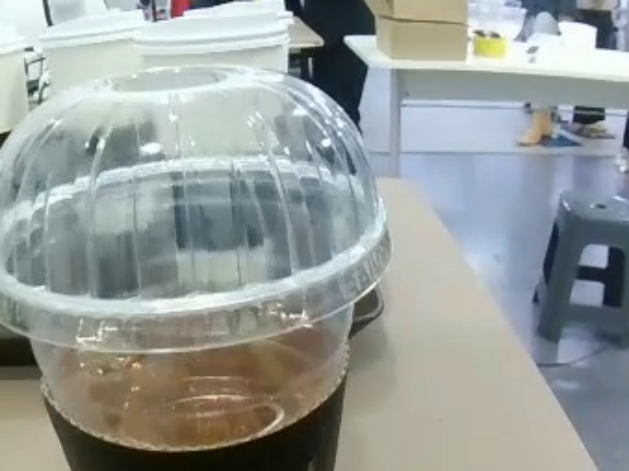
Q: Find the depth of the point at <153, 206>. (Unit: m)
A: I'd estimate 0.12m.
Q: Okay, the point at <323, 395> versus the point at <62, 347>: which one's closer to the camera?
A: The point at <62, 347>.
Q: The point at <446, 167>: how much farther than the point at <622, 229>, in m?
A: It's 1.83m deeper.
